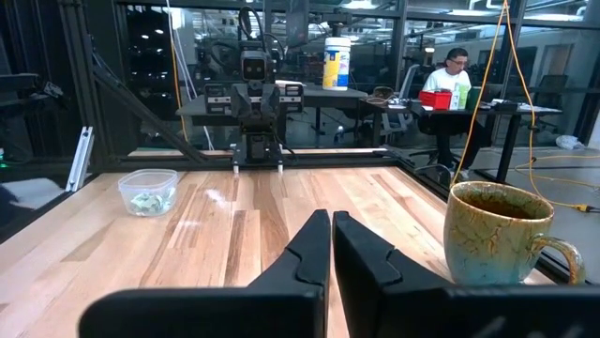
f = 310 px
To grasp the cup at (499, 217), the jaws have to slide right.
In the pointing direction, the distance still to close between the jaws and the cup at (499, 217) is 166 millimetres.
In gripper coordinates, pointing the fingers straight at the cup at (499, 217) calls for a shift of 180 millimetres right and 91 millimetres down.
